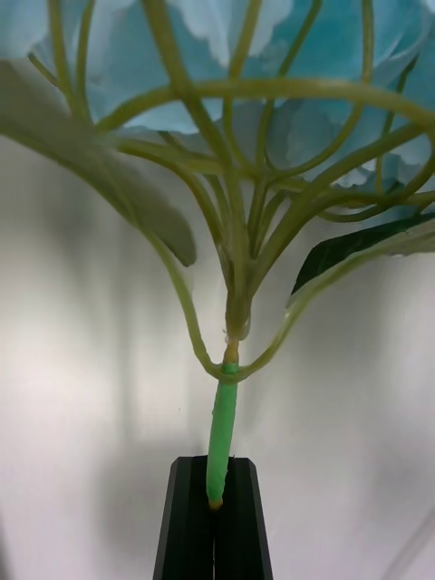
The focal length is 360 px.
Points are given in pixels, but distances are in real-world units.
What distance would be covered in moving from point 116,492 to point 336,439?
0.254ft

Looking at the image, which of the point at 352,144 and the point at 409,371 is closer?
the point at 352,144

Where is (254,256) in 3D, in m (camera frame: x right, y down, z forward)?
(0.011, -0.010, 0.103)

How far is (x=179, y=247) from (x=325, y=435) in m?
0.081

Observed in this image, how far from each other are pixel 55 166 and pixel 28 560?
0.432 feet

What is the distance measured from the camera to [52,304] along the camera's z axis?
0.341 feet

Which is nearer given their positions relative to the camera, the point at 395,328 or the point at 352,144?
the point at 352,144

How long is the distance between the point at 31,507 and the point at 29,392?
42 millimetres

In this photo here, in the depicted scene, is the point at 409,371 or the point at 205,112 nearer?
the point at 205,112

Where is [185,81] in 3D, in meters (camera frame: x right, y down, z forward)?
(-0.007, -0.051, 0.086)

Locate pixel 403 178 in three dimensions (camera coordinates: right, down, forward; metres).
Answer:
(0.052, -0.031, 0.097)

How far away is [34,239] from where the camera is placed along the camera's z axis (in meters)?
0.100

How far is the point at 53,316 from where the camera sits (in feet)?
0.344

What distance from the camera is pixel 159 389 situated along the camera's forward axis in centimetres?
11.3

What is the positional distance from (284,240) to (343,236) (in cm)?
1.7

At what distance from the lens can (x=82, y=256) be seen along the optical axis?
102 mm

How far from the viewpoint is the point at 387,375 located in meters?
0.119

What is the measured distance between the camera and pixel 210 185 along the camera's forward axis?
0.098 m

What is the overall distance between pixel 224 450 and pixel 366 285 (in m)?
0.066

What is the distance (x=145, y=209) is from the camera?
0.101 meters

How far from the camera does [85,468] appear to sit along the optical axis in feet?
0.382
